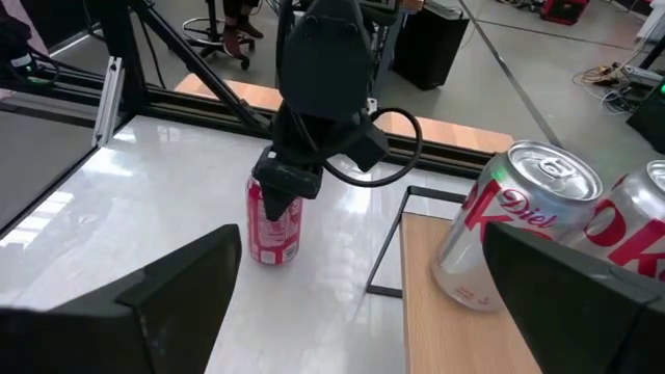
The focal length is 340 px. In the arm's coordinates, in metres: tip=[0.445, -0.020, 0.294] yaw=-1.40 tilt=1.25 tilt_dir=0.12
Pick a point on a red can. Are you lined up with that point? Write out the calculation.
Red can: at (271, 226)
Going straight down, the gripper lands: below the picture
Error right in the picture ≈ -0.045 m
Error up in the picture ≈ 0.180 m
Picture right, in the arm's axes = (cos(yaw), sin(yaw)) = (cos(-1.40), sin(-1.40)) = (0.170, -0.985)
Picture up, in the arm's axes = (-sin(yaw), cos(yaw)) = (0.985, 0.170)
Move = error right × picture right + error up × picture up = -0.045 × (0.170, -0.985) + 0.180 × (0.985, 0.170) = (0.170, 0.075) m
Target = tip + move = (0.445, -0.020) + (0.170, 0.075) = (0.615, 0.055) m
Distance to move = √(0.170² + 0.075²) = 0.186 m
Lined up (within 0.02 m)? 0.186 ≥ 0.02, so no
